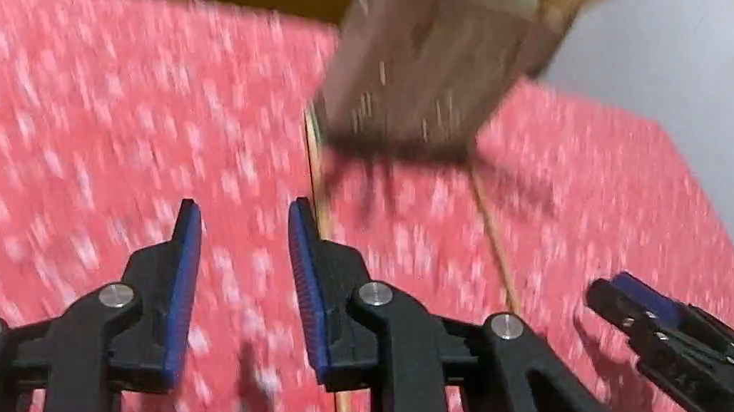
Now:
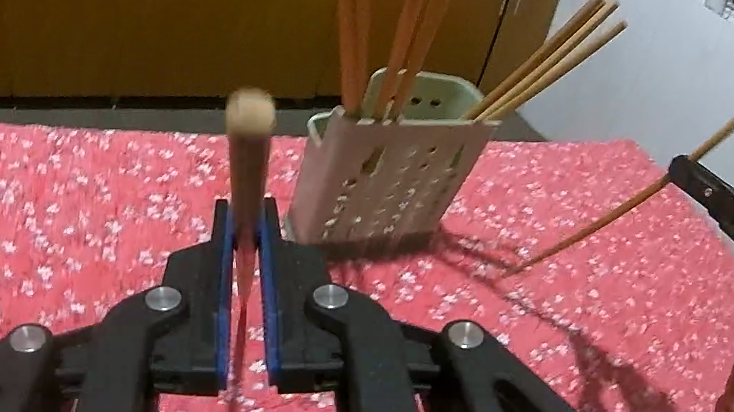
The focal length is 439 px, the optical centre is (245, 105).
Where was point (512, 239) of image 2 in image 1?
[545, 180]
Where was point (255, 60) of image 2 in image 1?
out of view
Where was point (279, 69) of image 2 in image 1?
out of view
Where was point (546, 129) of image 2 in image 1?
hidden
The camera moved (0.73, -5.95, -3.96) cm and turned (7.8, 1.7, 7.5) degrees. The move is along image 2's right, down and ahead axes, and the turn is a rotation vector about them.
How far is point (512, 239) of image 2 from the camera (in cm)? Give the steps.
In image 1: (545, 180)
Lens distortion: too large to triangulate
Depth ~ 37.6 cm
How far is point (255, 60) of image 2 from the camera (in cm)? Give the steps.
In image 1: out of view, so can't triangulate
Depth ~ 156.0 cm
